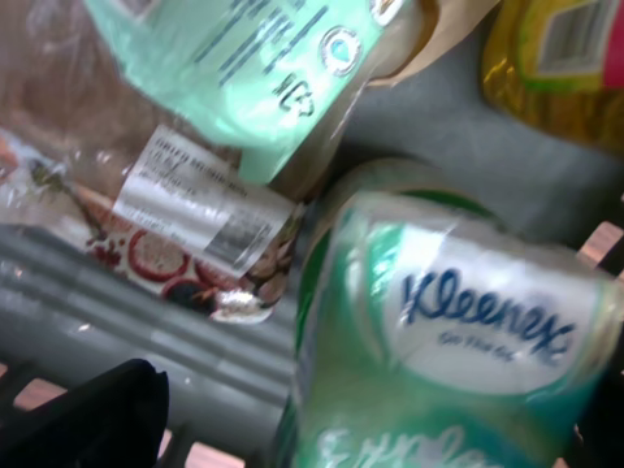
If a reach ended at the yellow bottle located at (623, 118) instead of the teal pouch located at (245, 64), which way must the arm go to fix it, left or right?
left
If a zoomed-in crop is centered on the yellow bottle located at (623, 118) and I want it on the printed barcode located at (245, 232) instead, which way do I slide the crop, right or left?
left
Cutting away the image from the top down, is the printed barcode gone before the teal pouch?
no
